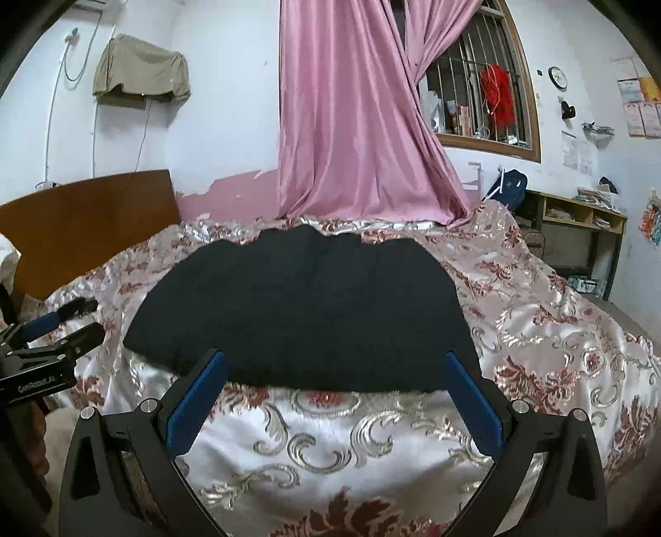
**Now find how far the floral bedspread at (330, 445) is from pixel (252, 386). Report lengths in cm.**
13.4 cm.

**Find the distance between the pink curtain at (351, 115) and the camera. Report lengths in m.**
1.214 m.

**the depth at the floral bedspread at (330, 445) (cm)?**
22.4 cm.

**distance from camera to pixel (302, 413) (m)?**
0.259 m.

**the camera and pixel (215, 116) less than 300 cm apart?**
Yes.

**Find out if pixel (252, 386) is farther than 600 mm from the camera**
No.

